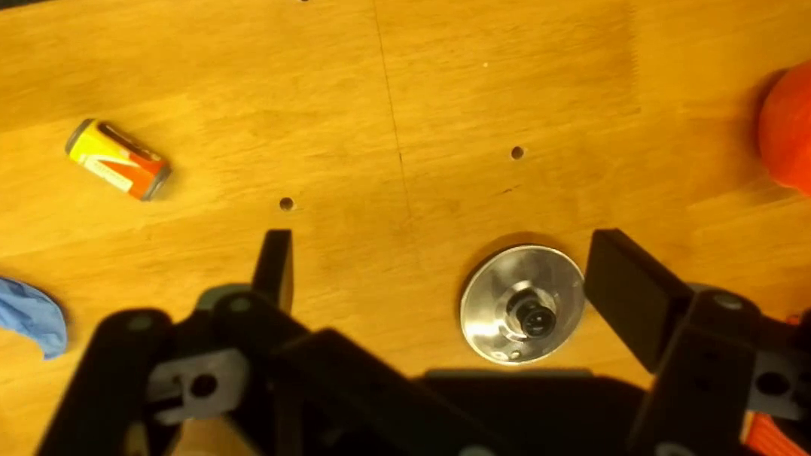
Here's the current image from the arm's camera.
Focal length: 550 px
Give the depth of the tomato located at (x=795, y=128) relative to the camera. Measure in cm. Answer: 34.8 cm from the camera.
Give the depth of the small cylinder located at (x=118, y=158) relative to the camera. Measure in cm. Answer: 31.9 cm from the camera.
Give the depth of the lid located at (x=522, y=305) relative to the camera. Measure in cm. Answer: 39.7 cm from the camera.
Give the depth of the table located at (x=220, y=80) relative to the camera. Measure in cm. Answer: 34.2 cm from the camera.
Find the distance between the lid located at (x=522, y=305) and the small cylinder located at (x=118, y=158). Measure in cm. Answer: It comes to 28.9 cm.
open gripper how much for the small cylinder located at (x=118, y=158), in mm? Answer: Maybe 28 mm.
